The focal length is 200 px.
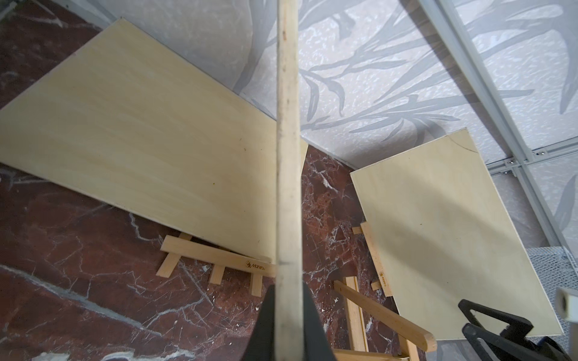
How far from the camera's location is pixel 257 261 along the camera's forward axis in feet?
1.168

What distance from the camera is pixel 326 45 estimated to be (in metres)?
0.416

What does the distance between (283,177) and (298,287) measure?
38mm

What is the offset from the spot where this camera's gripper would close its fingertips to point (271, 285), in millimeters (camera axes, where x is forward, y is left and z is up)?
(-6, 7, 6)

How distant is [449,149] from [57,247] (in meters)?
0.766

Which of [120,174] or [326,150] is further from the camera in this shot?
[326,150]

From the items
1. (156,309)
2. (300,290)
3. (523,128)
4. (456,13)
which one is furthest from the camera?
(523,128)

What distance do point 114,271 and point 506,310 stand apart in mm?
777

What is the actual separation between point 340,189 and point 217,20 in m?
0.511

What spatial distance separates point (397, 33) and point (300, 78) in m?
0.205

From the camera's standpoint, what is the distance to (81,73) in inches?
12.99

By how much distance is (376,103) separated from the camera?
0.530 metres

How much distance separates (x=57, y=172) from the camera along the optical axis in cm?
27.8

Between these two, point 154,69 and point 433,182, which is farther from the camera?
point 433,182

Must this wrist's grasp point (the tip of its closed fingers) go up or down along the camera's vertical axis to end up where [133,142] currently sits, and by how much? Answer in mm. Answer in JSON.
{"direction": "up", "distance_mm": 109}

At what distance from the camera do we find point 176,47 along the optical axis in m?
0.439

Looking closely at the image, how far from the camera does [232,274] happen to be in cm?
37.7

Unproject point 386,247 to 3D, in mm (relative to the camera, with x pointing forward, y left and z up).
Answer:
(568, -278, -177)

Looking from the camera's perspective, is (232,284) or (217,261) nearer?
(217,261)

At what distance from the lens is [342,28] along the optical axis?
0.387 meters

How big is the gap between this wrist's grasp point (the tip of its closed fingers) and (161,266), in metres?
0.296

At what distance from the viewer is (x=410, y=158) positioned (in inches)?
21.52

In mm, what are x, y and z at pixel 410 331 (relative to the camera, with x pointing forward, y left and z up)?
(273, -166, -192)

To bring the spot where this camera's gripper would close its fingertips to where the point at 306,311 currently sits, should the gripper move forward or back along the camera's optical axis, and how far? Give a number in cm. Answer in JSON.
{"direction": "back", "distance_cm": 2.1}

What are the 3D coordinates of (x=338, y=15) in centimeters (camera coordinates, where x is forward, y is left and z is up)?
(36.9, -9.4, 28.1)

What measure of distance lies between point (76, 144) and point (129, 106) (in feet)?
0.317

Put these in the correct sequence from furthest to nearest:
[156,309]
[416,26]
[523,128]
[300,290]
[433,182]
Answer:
[523,128]
[433,182]
[416,26]
[156,309]
[300,290]
